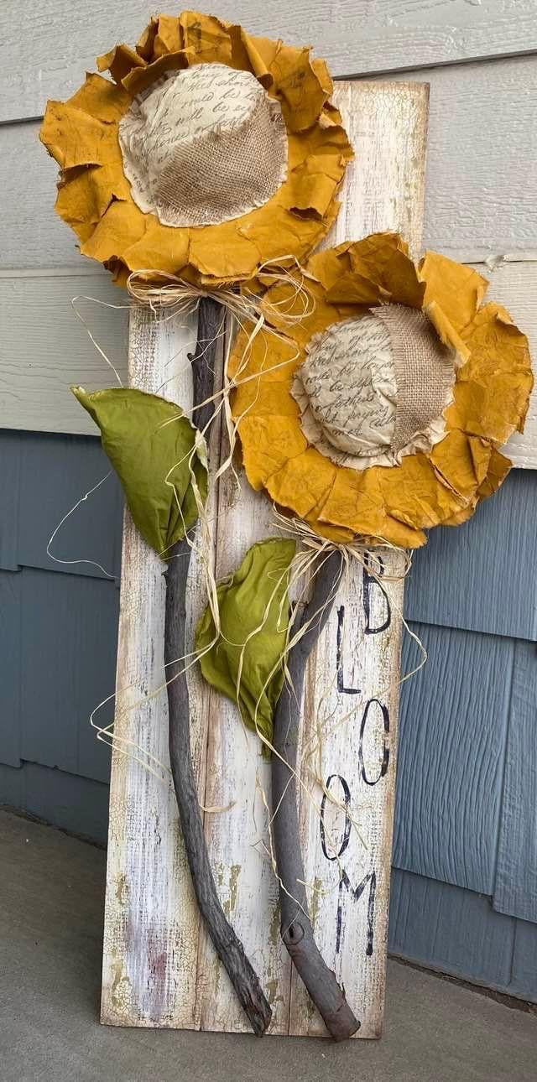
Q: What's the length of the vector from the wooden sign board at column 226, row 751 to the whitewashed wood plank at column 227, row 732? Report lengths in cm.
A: approximately 2 cm
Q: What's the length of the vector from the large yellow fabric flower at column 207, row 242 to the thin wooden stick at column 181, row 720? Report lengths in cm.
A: approximately 45 cm
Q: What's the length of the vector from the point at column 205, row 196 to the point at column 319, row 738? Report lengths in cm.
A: approximately 53 cm
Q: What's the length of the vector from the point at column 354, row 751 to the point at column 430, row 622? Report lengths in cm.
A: approximately 19 cm
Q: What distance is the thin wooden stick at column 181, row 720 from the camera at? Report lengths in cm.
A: approximately 136 cm
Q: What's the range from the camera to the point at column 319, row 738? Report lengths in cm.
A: approximately 136 cm
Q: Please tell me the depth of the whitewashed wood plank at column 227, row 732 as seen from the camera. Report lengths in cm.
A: approximately 138 cm
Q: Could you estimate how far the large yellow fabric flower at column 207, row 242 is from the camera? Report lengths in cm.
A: approximately 131 cm
